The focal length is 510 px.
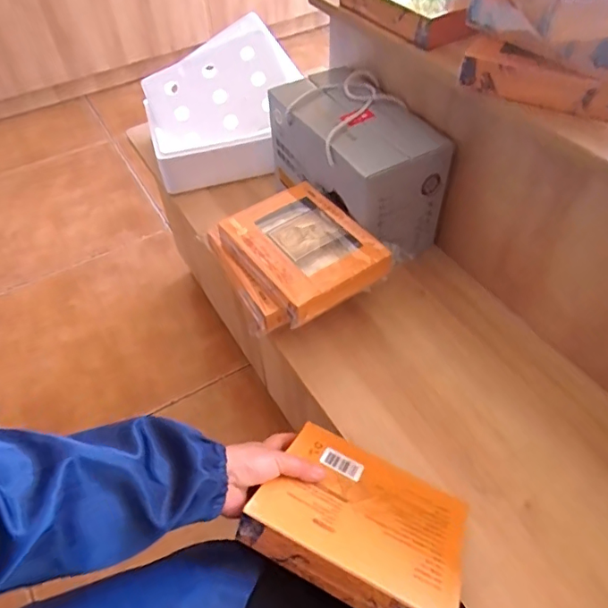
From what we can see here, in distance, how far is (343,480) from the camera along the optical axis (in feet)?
1.72

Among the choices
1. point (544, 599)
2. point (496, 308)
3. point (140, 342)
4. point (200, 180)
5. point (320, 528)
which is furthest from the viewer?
point (140, 342)

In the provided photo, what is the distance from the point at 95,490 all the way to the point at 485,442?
1.488ft

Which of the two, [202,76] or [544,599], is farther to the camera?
[202,76]

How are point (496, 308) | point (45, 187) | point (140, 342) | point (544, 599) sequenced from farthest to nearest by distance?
point (45, 187), point (140, 342), point (496, 308), point (544, 599)

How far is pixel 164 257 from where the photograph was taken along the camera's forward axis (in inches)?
55.99

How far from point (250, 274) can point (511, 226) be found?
1.178 feet

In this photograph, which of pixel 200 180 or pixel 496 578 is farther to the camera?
pixel 200 180

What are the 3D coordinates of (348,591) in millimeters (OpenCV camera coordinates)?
(38, 246, 434)

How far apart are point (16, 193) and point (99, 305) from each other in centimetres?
60.1

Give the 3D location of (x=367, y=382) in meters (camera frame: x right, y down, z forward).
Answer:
(0.084, 0.104, 0.676)

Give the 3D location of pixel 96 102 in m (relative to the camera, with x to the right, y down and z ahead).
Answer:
(-0.792, -0.768, 1.932)

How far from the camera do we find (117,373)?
1.20 m

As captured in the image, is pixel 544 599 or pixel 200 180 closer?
pixel 544 599

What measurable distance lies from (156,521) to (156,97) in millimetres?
793

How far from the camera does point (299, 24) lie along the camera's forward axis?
2141 millimetres

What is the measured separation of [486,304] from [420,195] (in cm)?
19.7

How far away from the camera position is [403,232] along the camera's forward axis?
759mm

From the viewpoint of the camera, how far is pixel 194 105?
951 millimetres

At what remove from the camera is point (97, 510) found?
39.1 centimetres

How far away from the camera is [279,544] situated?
0.45 metres

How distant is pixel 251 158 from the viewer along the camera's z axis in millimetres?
927
